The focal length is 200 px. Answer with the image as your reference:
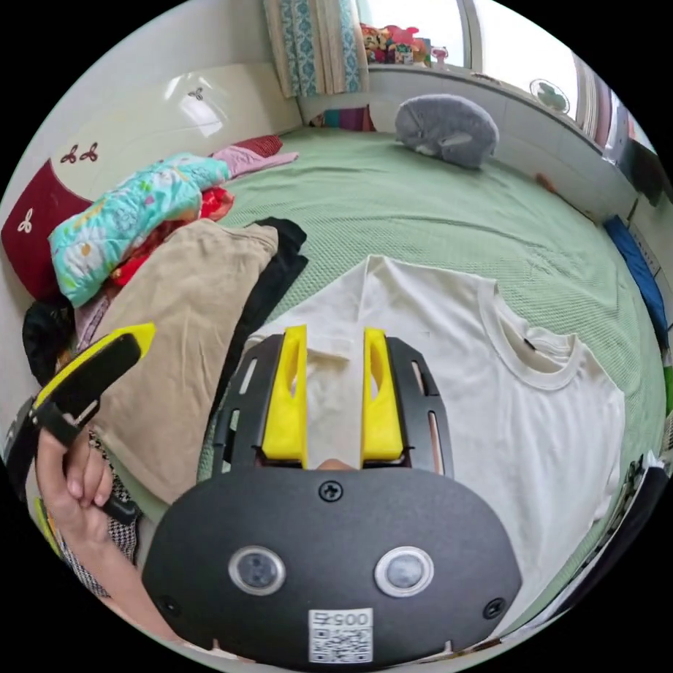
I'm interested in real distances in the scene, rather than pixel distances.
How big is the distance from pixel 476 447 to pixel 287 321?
8.65 inches

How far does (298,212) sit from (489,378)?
0.383 m

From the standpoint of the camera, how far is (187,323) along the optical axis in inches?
6.30

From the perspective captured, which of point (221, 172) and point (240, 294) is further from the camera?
point (221, 172)

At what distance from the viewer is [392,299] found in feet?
0.698

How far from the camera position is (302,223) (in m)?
0.305

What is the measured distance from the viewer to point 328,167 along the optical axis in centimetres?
44.7

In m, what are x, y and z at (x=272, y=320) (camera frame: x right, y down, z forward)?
(-0.069, -0.018, 0.214)

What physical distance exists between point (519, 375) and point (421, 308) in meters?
0.130

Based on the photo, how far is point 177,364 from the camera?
5.94 inches

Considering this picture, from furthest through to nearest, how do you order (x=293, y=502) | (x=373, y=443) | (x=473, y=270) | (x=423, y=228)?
(x=423, y=228), (x=473, y=270), (x=373, y=443), (x=293, y=502)

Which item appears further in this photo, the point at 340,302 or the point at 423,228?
the point at 423,228

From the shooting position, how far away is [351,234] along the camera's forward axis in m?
0.275

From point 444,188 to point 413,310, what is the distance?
40.7cm

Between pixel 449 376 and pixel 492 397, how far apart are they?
50 millimetres

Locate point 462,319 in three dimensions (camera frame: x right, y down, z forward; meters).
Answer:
(0.134, -0.018, 0.193)

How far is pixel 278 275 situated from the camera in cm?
20.7

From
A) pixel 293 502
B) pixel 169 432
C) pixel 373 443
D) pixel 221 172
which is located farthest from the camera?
pixel 221 172

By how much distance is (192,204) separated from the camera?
0.325 metres

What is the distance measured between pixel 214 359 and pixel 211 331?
0.025m

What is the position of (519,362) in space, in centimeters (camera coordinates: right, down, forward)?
(19.3, 2.8, 16.2)

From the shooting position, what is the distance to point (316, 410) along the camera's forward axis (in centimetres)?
17.1

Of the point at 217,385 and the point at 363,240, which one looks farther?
the point at 363,240
